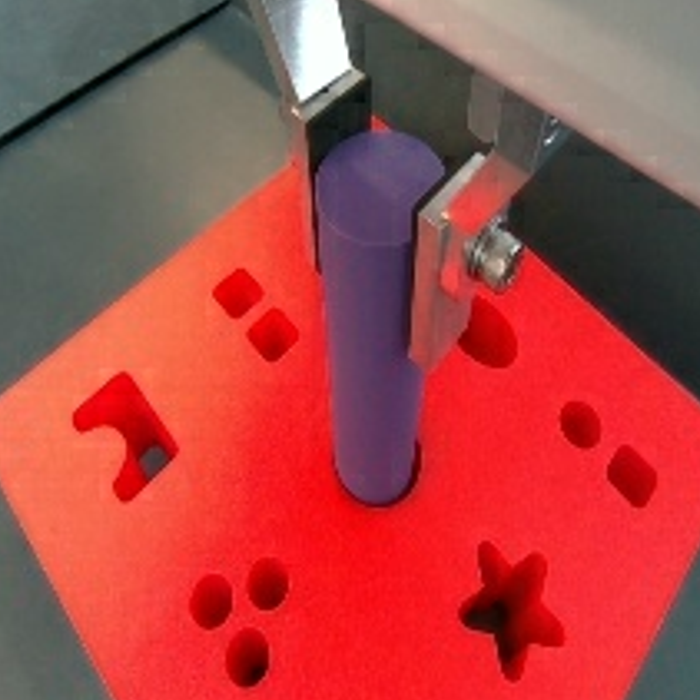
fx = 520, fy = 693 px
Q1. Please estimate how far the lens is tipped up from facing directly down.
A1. About 36 deg

